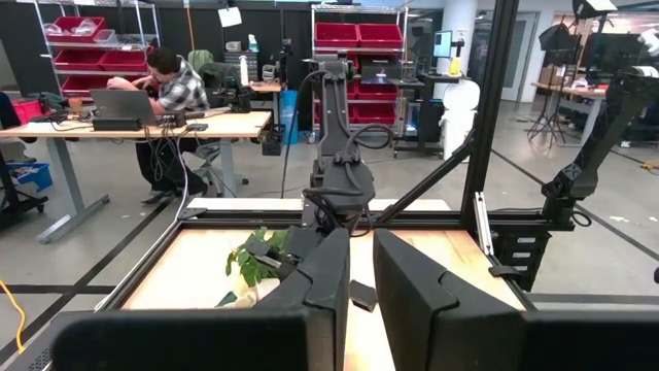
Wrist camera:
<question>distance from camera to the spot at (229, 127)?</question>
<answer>~220.5 centimeters</answer>
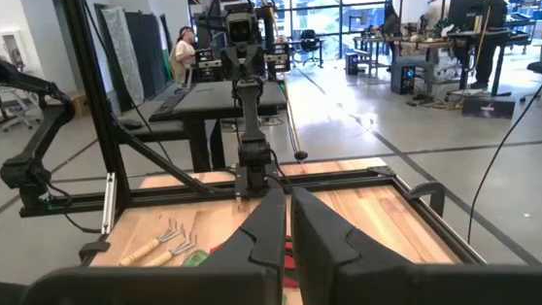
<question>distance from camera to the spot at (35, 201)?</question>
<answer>~75.5 centimeters</answer>
